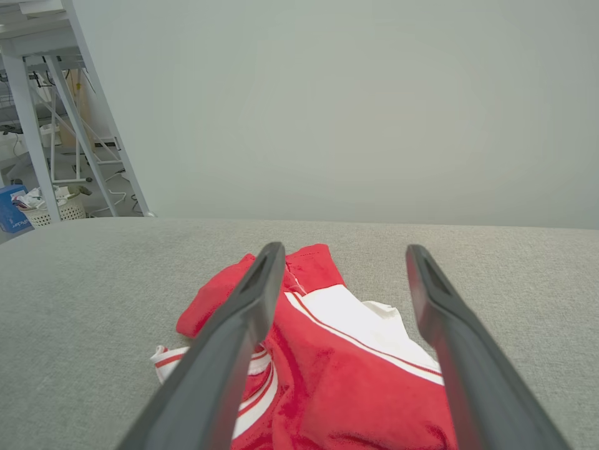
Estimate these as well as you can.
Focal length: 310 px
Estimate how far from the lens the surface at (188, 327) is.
10.7 in

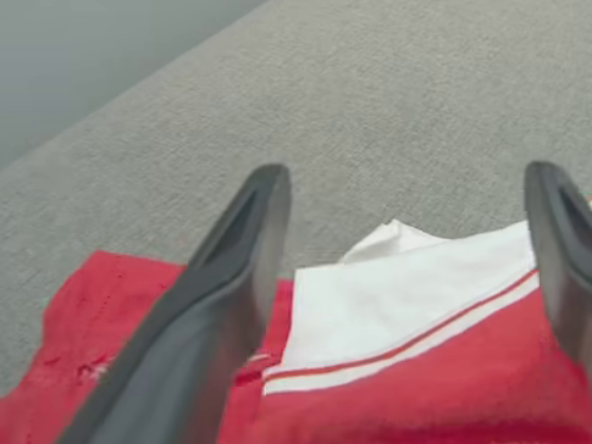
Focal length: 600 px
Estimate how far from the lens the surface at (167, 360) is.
2.9 in

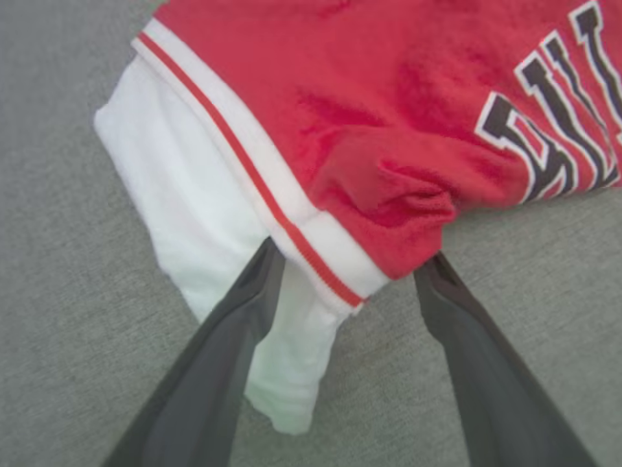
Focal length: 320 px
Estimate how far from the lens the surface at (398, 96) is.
4.5 in

